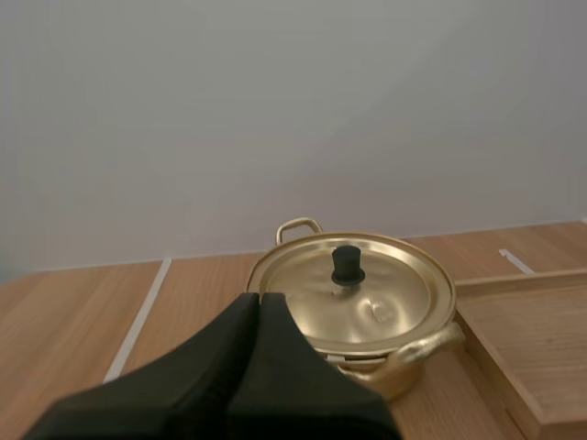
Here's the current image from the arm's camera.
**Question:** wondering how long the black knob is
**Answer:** 1.3 inches.

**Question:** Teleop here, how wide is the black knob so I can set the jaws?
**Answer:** The black knob: about 0.8 inches.

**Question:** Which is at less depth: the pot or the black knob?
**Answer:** The pot is in front.

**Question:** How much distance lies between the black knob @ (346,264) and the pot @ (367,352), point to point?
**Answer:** About 3.0 inches, straight-line.

